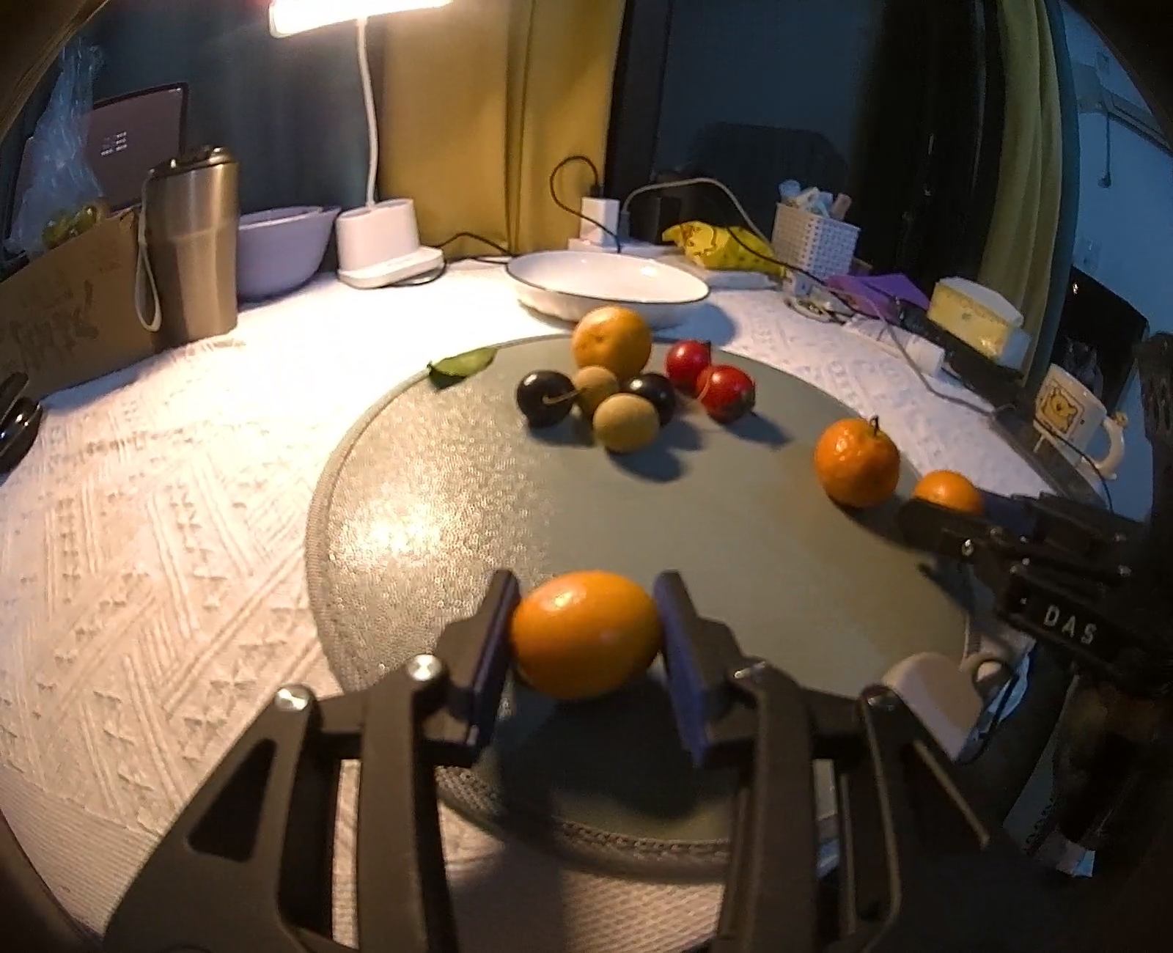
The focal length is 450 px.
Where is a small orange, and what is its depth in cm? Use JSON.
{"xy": [585, 635], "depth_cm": 9.1}
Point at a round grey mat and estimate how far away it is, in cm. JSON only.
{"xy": [411, 514], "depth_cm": 15.8}
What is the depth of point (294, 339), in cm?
27.3
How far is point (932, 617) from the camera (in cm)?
13.5
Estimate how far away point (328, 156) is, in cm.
33.1
